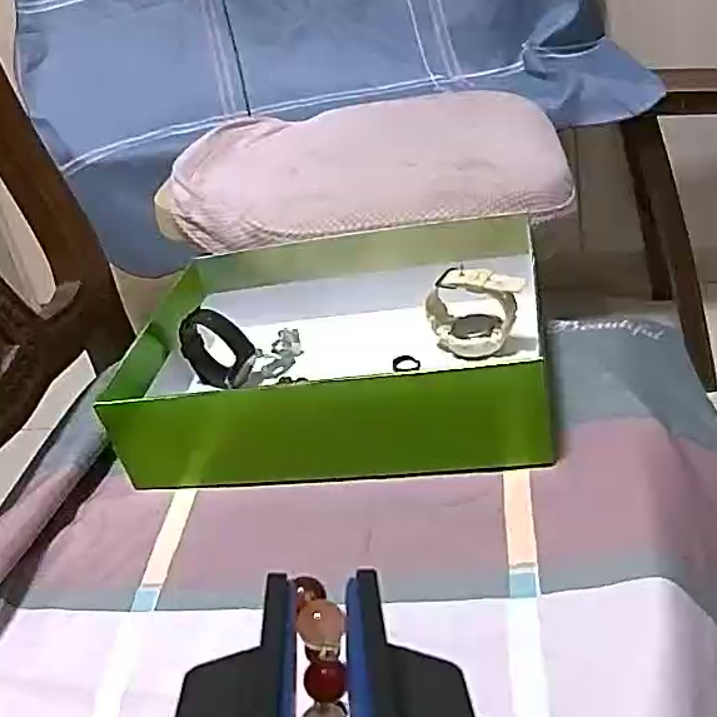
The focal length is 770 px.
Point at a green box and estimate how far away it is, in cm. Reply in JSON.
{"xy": [472, 417], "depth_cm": 42.3}
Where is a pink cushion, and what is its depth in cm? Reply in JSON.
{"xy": [444, 157], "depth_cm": 68.7}
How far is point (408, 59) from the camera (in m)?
1.127
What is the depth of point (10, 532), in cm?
44.8
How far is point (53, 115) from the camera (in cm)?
113.3
